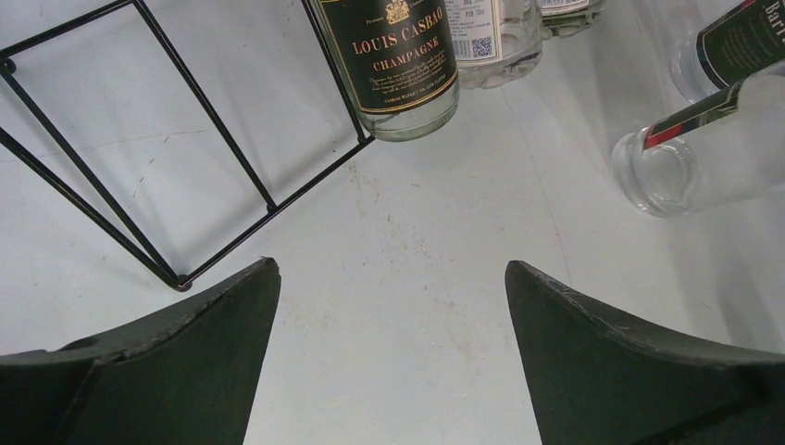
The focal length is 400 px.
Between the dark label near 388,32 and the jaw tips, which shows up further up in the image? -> the dark label near 388,32
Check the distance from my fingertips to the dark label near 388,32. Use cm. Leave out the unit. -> 15.5
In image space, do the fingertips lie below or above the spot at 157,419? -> above
